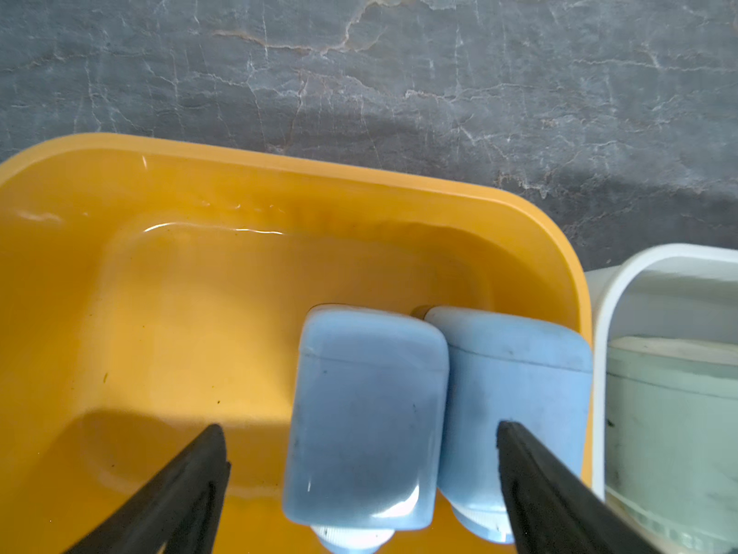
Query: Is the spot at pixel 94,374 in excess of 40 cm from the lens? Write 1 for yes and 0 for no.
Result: 0
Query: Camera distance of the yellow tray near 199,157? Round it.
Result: 11 cm
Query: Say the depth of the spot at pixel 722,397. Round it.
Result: 12 cm
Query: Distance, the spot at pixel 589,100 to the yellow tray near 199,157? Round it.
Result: 26 cm
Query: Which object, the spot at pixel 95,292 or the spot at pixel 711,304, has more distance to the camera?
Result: The spot at pixel 711,304
